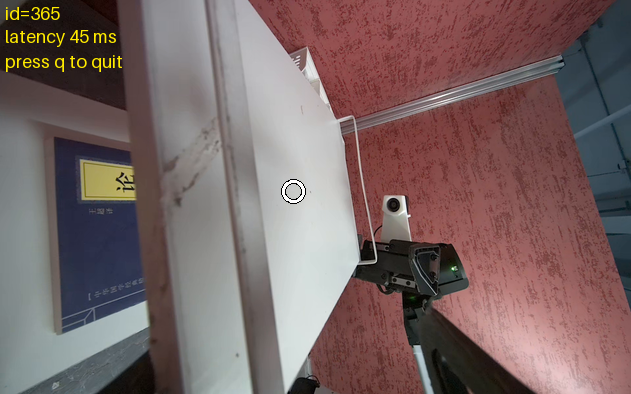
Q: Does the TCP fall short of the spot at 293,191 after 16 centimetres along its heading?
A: no
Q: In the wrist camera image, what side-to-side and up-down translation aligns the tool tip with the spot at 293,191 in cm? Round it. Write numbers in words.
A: left one centimetre, then up two centimetres
